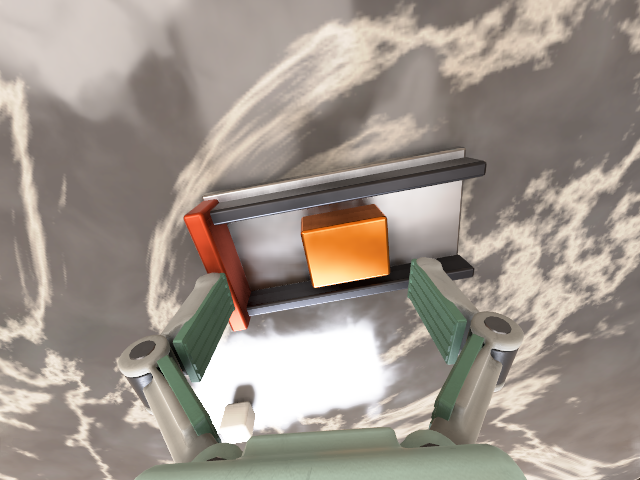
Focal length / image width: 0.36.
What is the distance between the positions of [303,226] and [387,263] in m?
0.050

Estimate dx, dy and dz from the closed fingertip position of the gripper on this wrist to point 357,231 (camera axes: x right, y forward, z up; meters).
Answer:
(0.020, -0.008, 0.028)

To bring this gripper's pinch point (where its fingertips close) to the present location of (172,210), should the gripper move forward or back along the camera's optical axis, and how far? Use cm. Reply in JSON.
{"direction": "forward", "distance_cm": 2.0}

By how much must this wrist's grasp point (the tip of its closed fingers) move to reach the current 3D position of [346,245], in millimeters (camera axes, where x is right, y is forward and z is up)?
(14, -5, 21)

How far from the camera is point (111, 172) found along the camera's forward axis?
0.470ft

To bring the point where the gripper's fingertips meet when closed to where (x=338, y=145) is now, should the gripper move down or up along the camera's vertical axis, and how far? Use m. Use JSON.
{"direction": "up", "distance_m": 0.078}

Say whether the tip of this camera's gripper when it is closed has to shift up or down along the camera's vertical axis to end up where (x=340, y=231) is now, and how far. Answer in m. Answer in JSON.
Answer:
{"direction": "up", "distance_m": 0.028}

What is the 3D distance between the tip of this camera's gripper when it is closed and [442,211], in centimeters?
8.7

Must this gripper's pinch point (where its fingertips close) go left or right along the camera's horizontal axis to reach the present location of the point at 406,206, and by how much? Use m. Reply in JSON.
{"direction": "right", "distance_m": 0.052}

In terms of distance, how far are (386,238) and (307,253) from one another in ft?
0.138

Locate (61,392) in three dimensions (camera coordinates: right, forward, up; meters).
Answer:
(-0.226, 0.218, -0.133)

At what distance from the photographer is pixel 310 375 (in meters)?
0.227

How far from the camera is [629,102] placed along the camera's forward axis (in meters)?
0.144

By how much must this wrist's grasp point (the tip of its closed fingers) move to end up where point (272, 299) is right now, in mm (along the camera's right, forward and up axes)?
(-29, 19, -13)

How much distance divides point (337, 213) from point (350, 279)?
3.8 cm

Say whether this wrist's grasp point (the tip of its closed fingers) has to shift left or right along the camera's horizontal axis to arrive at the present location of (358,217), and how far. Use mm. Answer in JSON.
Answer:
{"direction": "right", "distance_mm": 21}

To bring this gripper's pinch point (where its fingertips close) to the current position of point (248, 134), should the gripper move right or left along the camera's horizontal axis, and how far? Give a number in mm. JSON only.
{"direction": "left", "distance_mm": 39}

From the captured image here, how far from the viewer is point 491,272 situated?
0.190 meters

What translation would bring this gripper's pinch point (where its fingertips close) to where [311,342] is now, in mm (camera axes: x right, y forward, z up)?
(-7, 75, -63)

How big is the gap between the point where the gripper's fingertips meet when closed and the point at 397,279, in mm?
50
